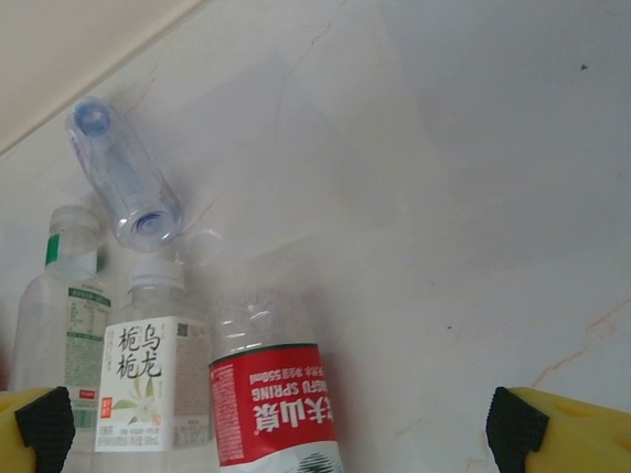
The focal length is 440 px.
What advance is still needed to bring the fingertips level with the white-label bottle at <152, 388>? 13 centimetres
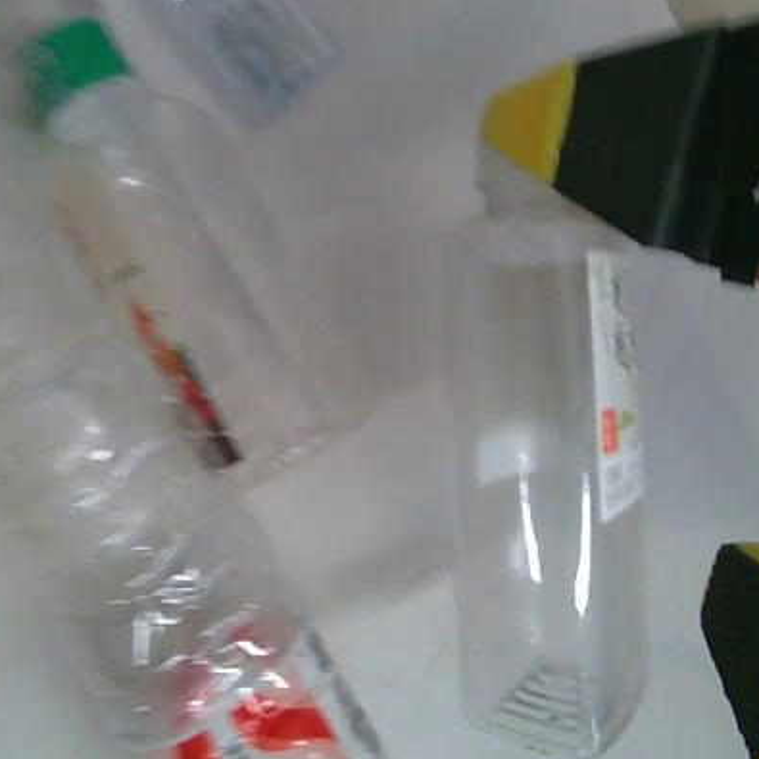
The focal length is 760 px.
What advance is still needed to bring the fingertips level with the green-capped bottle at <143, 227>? 16 centimetres
